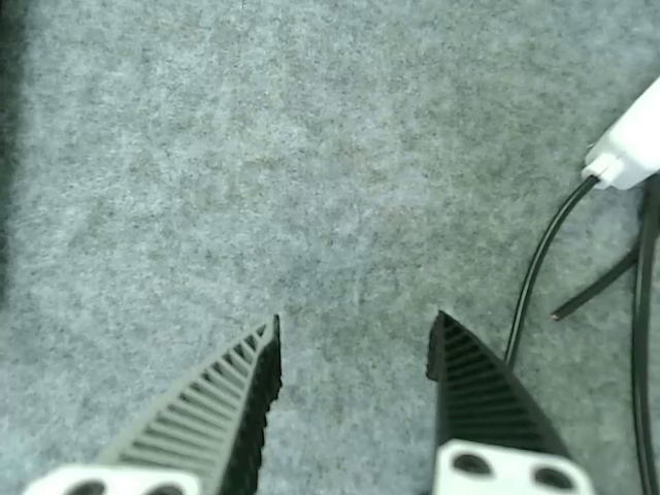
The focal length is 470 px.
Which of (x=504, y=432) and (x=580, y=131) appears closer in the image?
(x=504, y=432)

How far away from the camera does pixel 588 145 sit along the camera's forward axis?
0.162 m

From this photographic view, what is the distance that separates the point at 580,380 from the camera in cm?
15.1

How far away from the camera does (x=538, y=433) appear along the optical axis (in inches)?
3.25

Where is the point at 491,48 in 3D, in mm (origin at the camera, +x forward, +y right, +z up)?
(165, 60, 67)

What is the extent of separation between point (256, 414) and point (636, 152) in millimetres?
129

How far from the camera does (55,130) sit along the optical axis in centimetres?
15.7

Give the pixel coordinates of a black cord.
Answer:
(536, 268)

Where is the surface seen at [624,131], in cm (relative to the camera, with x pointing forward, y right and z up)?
(13.9, 9.0, 3.2)

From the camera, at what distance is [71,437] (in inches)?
5.74

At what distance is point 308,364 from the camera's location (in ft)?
0.489

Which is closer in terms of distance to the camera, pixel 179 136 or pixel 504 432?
pixel 504 432

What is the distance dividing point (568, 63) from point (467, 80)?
0.037 metres

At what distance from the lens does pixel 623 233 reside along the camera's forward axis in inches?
6.19

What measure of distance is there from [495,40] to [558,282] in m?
0.086

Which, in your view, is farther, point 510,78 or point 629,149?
point 510,78

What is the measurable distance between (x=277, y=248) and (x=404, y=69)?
2.98 inches

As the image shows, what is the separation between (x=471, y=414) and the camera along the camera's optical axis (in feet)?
0.289
